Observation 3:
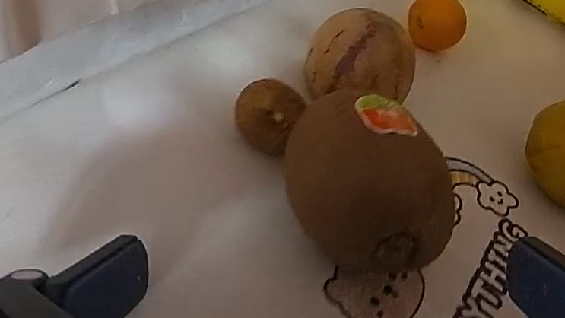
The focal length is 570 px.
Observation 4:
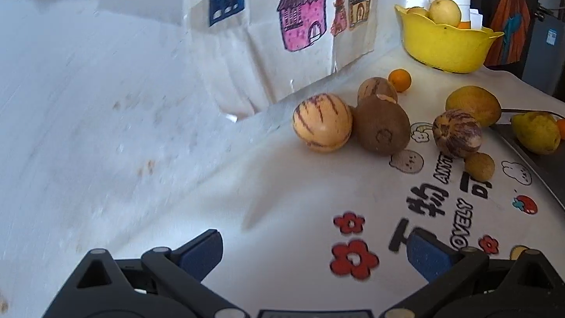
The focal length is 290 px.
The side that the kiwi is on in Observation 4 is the right.
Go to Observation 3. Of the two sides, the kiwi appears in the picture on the right.
